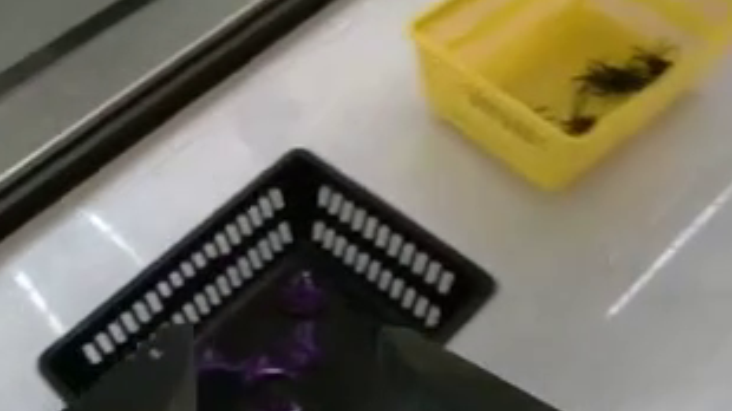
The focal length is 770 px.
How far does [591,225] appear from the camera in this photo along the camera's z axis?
40.3 centimetres

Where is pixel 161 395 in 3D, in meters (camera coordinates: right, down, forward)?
(-0.021, 0.020, 0.078)

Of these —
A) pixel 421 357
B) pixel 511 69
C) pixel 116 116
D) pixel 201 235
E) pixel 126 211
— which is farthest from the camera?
pixel 511 69

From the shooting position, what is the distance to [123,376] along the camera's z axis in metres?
0.08

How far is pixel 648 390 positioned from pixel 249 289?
179mm

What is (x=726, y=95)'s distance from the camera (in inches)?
18.06

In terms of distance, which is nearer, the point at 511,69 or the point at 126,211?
the point at 126,211

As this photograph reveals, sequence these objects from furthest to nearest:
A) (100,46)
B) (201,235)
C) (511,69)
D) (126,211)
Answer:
1. (100,46)
2. (511,69)
3. (126,211)
4. (201,235)

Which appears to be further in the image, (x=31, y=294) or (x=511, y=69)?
(x=511, y=69)

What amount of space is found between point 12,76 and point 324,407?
165.8cm

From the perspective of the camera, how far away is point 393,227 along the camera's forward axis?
1.112 ft

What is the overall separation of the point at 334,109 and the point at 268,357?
0.536 ft

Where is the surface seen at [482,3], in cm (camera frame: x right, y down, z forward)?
(6.1, -11.0, 44.0)

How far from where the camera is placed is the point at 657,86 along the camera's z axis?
37.9cm

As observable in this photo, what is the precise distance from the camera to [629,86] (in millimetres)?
453

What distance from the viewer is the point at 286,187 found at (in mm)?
358

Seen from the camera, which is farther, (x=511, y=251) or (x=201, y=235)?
(x=511, y=251)

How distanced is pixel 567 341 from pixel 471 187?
0.10m

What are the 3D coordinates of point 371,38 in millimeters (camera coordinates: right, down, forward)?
(2, -103, 486)

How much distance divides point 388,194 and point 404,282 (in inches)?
2.89

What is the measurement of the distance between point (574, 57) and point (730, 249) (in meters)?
0.14

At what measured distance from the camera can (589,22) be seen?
1.596ft

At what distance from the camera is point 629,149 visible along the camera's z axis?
1.423ft
